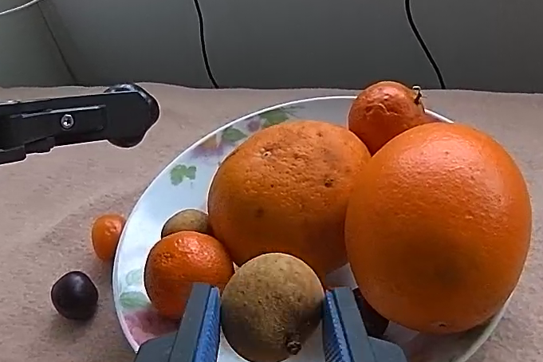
<question>To shift a zoomed-in viewing window from the tiny orange fruit at (180, 261) over to the brown fruit at (273, 300), would the window move right or left?
1) left 2) right</question>
<answer>2)</answer>
<question>If crop_x is updated from the tiny orange fruit at (180, 261)'s center x to the brown fruit at (273, 300)'s center x, does the crop move toward the right or left?
1) left 2) right</question>
<answer>2)</answer>
